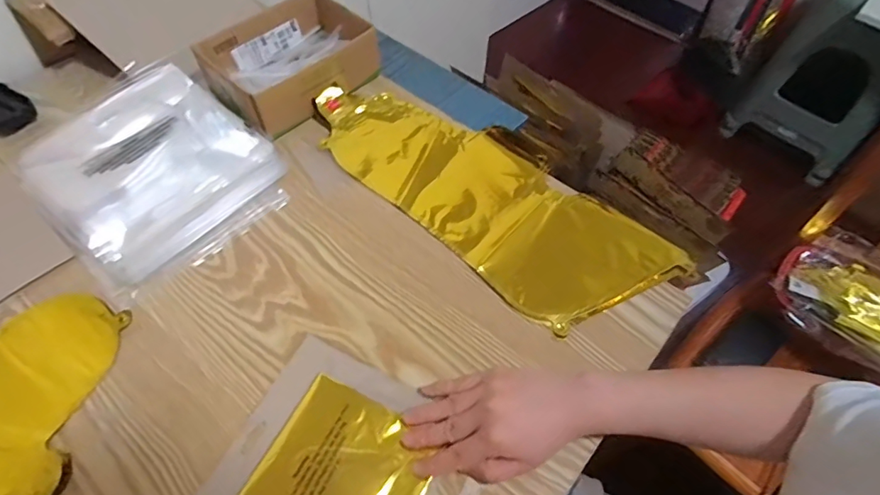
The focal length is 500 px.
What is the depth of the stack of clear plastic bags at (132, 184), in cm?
56.4
